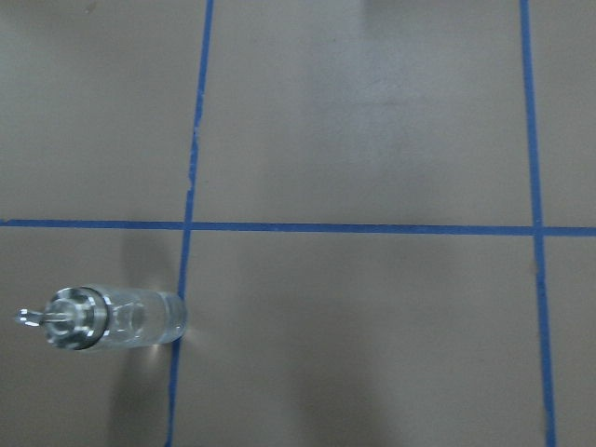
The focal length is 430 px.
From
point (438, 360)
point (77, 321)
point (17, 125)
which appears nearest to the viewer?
point (77, 321)

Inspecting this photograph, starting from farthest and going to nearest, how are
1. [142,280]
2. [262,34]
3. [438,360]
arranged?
[262,34] → [142,280] → [438,360]

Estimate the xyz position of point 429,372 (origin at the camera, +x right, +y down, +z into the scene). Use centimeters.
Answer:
(13.8, 15.9, 45.5)

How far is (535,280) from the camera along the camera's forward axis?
0.455m

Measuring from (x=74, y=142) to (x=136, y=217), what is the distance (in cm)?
14.7

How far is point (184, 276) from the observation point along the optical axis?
52.1 cm

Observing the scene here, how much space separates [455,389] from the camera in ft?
1.469

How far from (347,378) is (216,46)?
0.450 meters

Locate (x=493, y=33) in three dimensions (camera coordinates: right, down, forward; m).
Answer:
(0.232, -0.225, 0.513)

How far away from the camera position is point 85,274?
0.543 meters

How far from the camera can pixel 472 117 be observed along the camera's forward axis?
1.634ft

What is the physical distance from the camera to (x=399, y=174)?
0.500m

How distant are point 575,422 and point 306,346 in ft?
0.912

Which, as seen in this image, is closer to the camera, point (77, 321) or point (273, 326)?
point (77, 321)

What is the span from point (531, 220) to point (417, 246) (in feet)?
0.406

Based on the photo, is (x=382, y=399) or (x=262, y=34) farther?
(x=262, y=34)

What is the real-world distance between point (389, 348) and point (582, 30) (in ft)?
1.405

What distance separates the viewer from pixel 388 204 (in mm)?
496

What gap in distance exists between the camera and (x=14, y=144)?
599mm

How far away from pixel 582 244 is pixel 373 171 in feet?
0.764

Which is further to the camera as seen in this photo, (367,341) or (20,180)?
(20,180)

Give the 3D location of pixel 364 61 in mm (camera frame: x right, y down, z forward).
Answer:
(81, -199, 534)

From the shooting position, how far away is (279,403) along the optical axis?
474mm
